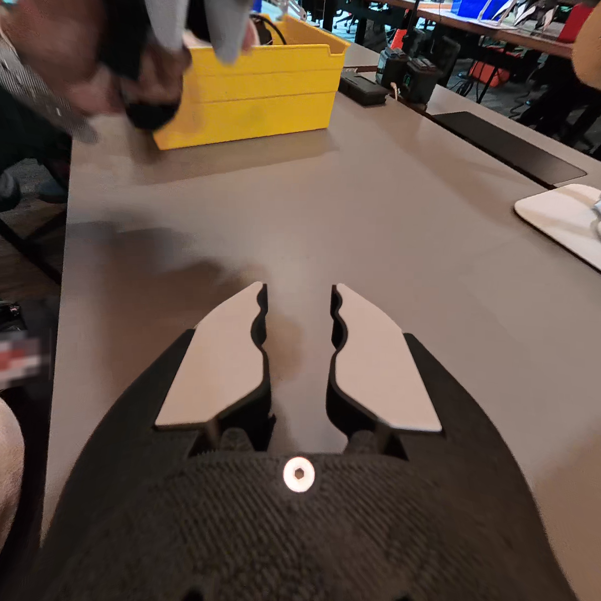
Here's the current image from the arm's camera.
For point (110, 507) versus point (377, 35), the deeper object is point (377, 35).
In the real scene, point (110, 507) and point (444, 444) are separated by 7.2 cm, point to point.
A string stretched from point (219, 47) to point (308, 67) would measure 21.8 cm.
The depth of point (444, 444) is 6.0 cm.
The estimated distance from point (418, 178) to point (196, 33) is 29.2 cm.
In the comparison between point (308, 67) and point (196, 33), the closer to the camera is point (196, 33).
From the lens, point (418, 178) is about 34.8 cm away.
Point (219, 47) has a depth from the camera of 17.5 cm.
